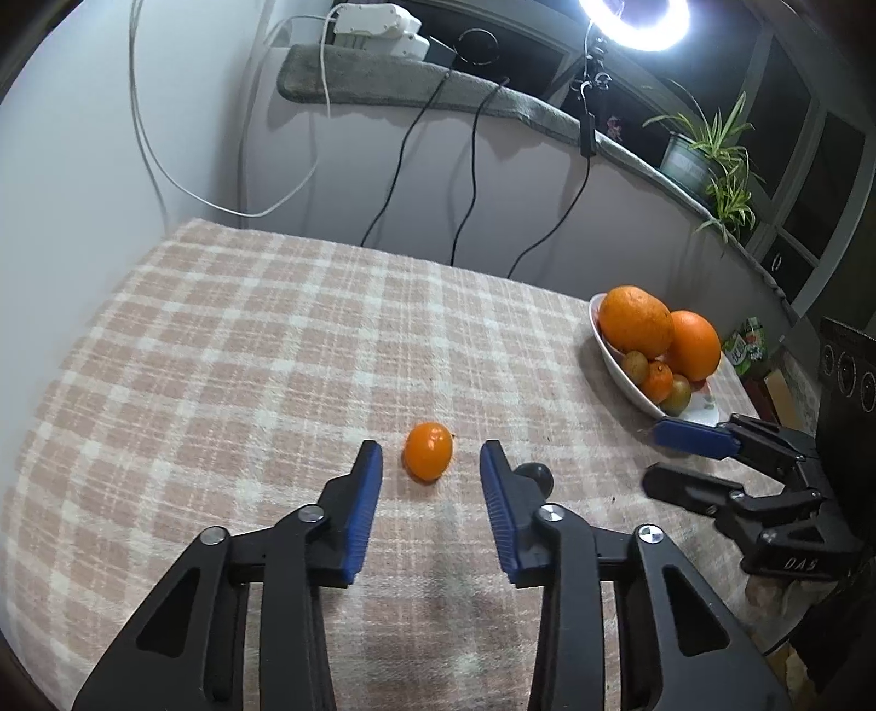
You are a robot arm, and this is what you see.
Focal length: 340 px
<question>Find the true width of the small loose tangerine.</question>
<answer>2.4 cm</answer>
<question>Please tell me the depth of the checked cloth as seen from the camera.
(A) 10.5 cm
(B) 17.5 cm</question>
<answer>(B)</answer>
